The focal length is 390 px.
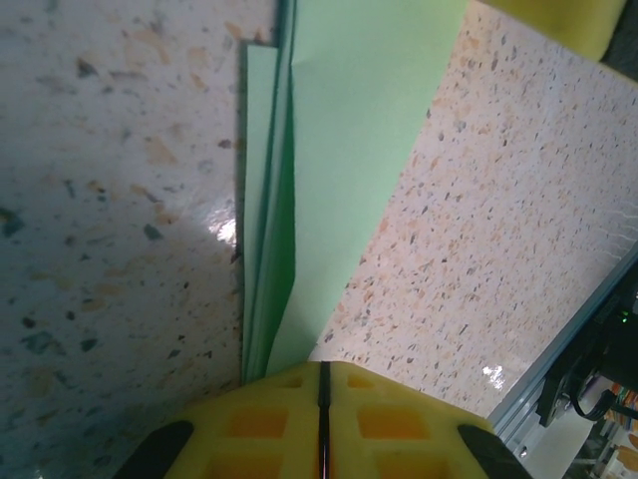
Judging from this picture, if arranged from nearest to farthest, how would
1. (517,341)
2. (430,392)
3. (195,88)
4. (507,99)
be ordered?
(195,88)
(507,99)
(430,392)
(517,341)

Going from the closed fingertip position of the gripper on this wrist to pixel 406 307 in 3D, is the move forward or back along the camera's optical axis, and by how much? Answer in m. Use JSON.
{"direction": "forward", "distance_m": 0.022}

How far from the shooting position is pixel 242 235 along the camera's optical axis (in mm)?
69

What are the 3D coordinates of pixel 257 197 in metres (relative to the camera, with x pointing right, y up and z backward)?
(-0.011, 0.007, -0.068)

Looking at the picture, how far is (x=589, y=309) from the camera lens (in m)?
0.317

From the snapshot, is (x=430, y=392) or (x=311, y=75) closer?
(x=311, y=75)

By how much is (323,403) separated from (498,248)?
104 millimetres

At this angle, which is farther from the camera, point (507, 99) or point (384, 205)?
point (507, 99)

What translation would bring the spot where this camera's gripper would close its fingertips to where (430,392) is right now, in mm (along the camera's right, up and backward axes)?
(43, -27, -60)

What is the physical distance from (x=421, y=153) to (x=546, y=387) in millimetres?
292

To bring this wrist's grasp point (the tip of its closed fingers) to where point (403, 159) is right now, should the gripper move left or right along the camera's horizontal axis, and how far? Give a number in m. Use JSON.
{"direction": "right", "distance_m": 0.018}

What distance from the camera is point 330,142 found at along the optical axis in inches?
2.90

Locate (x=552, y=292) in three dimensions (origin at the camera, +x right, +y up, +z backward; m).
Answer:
(0.133, -0.031, -0.219)

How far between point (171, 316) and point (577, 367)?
355 millimetres

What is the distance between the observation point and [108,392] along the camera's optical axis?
6.2 centimetres

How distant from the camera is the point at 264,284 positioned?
7.5 cm

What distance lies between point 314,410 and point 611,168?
8.80 inches

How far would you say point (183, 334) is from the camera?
0.068 metres

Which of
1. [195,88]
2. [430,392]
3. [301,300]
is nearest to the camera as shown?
[195,88]

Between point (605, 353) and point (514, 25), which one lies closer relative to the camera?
point (514, 25)

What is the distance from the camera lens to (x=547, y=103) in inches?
5.08

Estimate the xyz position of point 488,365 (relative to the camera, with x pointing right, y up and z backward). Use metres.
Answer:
(0.084, -0.062, -0.189)

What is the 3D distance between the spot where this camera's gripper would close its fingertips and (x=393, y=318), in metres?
0.031

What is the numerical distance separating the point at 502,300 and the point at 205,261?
147mm

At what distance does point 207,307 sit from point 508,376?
0.696 feet

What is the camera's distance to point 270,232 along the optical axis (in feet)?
0.236

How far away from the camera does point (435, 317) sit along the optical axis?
0.431 feet
